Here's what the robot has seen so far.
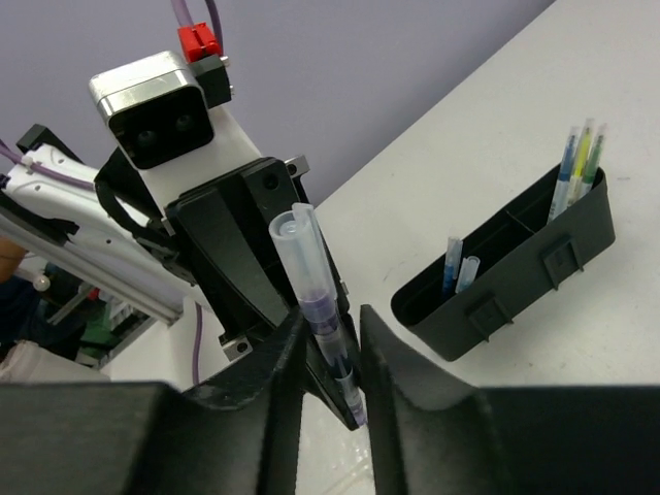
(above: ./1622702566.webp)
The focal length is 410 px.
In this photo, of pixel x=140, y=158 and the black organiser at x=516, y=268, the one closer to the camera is pixel x=140, y=158.
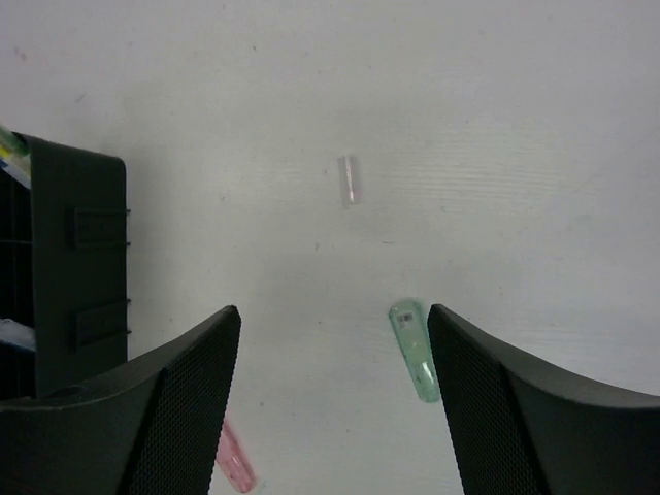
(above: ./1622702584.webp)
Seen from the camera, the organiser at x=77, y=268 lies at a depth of 35.2 cm.
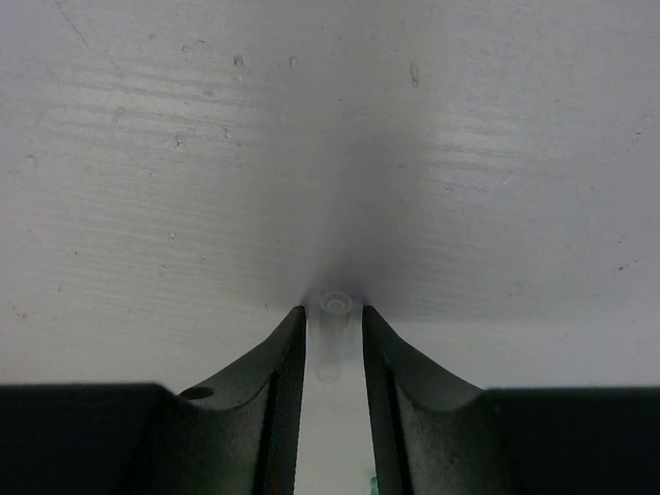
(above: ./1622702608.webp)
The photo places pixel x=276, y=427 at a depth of 7.2 cm.
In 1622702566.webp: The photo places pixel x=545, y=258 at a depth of 39.3 cm.
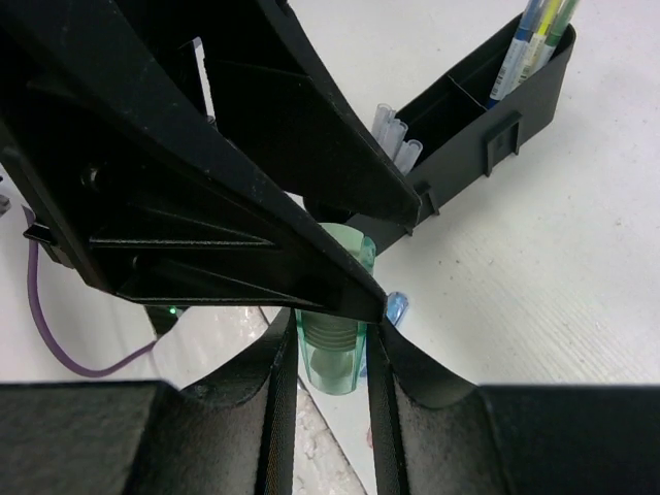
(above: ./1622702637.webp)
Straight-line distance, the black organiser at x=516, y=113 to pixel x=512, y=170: 7.1 cm.
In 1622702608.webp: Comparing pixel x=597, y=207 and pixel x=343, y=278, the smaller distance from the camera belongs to pixel x=597, y=207.
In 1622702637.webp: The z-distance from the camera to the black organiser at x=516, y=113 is 32.2 cm.
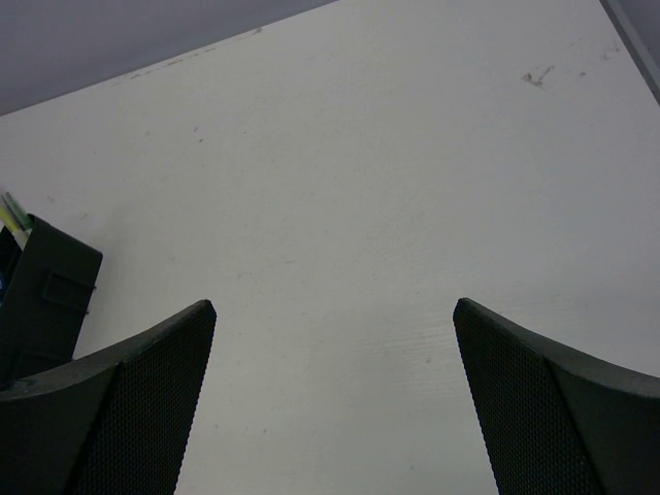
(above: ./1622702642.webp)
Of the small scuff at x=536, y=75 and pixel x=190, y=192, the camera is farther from pixel x=190, y=192.
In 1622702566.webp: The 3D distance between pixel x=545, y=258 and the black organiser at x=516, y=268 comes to 3.0 cm.
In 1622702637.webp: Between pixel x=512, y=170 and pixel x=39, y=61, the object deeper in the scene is pixel x=512, y=170.
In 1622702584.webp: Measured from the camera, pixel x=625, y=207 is 29.8 cm away.
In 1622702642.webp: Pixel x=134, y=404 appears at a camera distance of 9.2 cm.
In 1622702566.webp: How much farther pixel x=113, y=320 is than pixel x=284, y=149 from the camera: 38.7 cm.
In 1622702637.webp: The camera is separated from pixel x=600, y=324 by 32.2 cm.
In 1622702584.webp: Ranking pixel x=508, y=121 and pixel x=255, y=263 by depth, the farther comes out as pixel x=255, y=263.
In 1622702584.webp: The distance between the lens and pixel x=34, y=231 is 31.2 cm.
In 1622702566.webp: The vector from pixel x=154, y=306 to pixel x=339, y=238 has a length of 41.6 cm.
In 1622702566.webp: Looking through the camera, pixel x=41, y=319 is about 141.4 cm away.
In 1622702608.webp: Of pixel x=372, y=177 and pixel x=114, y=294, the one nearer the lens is pixel x=372, y=177.
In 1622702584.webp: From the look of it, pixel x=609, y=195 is 30.0 cm from the camera.
